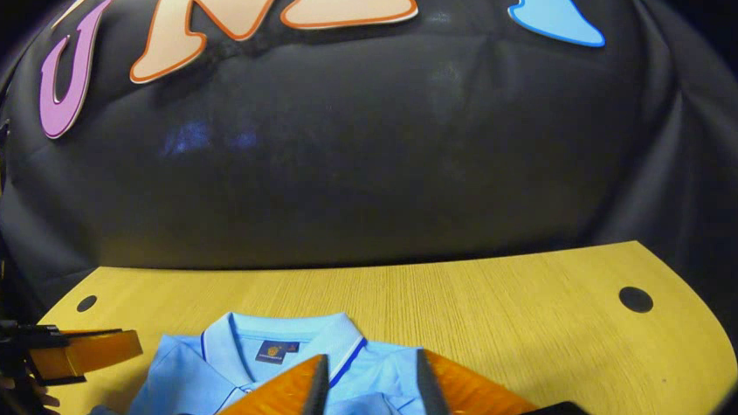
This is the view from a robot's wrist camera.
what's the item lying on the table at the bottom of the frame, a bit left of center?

a light blue polo shirt

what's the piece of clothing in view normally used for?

wearing on the upper body

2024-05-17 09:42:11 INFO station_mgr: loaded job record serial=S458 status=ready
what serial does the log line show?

The serial in the log line is S458.

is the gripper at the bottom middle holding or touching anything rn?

Its orange-tipped fingers are open over the light blue shirt, and I can't tell if they're touching it.

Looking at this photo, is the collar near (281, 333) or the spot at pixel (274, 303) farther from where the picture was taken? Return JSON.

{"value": "spot at pixel (274, 303)"}

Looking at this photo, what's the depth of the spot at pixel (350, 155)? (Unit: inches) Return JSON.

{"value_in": 11.5}

